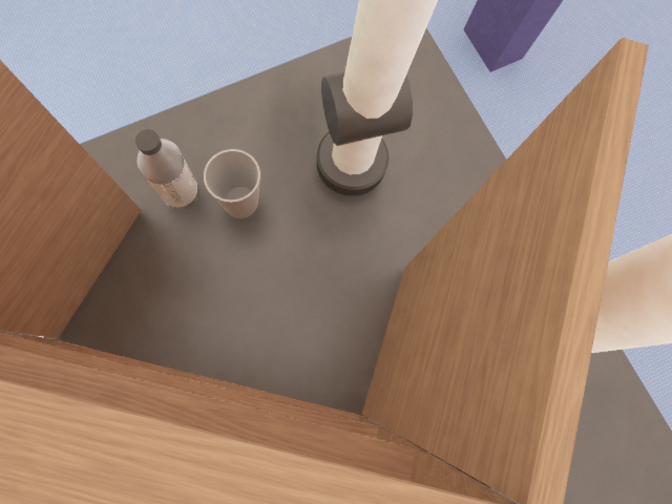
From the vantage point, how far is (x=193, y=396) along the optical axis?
1.223 feet

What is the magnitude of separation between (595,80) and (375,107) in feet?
1.09

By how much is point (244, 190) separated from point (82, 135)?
1320 millimetres

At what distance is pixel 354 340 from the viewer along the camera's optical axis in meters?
0.76

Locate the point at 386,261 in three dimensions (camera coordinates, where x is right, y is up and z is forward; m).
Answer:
(0.080, -0.016, 0.791)

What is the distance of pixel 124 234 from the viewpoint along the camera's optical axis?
766mm

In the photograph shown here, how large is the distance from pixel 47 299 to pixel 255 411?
1.409 ft

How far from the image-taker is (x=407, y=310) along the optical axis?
0.63 m

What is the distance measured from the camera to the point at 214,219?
78.8cm

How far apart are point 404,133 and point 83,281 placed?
1.848 feet

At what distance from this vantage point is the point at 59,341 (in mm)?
719

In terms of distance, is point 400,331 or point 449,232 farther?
point 400,331

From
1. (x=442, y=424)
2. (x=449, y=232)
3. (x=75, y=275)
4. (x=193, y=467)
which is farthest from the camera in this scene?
(x=75, y=275)

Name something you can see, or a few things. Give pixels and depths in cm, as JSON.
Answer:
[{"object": "cup", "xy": [233, 182], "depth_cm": 78.3}, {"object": "bottle", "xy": [166, 170], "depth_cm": 65.8}]

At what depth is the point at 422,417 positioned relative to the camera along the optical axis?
15.63 inches

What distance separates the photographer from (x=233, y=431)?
0.37 m

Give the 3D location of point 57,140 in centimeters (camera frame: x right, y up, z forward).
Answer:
(-30.0, 12.0, 51.9)

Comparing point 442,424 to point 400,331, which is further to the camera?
point 400,331
